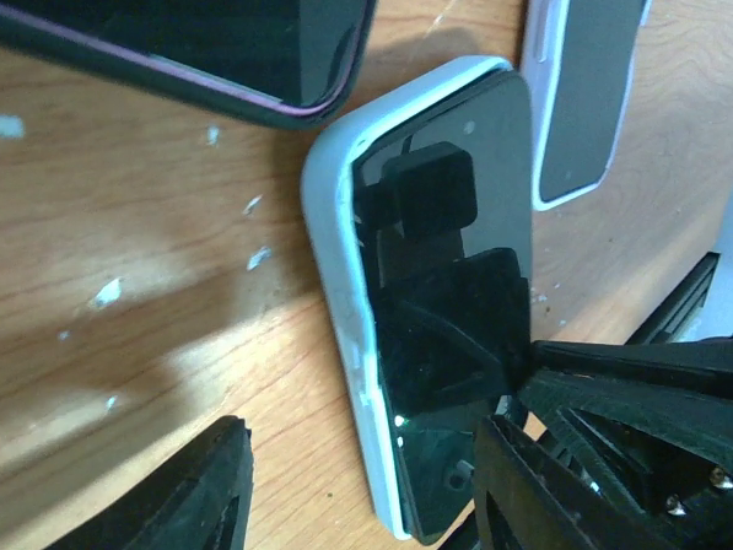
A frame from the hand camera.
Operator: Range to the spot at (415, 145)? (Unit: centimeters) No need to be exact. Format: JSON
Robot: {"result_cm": 10}
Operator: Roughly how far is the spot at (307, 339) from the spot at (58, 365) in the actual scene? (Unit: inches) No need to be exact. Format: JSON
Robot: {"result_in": 2}
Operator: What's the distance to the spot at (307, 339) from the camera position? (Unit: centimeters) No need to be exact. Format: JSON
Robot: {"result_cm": 12}
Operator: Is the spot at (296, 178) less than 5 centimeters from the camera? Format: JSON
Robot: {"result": false}
